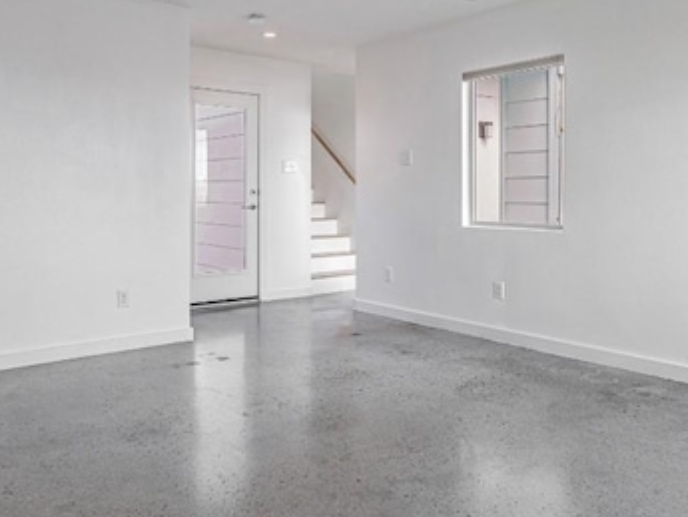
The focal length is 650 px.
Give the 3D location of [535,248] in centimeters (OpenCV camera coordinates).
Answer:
(138, -8, 466)

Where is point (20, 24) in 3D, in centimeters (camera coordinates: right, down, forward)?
(-208, -151, 408)

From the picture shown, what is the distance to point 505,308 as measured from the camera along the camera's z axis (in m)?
4.91

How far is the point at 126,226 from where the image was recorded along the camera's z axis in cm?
466

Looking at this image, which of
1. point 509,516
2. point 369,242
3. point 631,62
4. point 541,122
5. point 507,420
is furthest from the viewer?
point 369,242

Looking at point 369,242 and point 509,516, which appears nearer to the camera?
point 509,516

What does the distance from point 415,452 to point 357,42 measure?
13.6ft

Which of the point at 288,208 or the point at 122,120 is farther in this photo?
the point at 288,208

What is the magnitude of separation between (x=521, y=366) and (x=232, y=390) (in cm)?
185

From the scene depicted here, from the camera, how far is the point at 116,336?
466 centimetres

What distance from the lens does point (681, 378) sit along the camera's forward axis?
386 centimetres

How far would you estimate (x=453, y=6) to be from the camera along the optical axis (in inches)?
184

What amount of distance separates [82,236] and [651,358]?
3785mm

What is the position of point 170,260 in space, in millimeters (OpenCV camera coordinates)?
(-1298, 4, 4882)

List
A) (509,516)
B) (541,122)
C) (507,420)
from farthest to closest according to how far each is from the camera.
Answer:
1. (541,122)
2. (507,420)
3. (509,516)

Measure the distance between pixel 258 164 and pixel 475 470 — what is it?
464cm

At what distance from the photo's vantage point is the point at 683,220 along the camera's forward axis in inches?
150

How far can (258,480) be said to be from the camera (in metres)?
2.60

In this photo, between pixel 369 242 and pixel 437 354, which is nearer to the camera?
pixel 437 354

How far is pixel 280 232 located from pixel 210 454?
13.8 ft

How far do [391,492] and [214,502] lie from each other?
65 centimetres

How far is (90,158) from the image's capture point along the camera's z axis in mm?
4465

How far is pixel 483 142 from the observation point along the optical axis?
5.23m
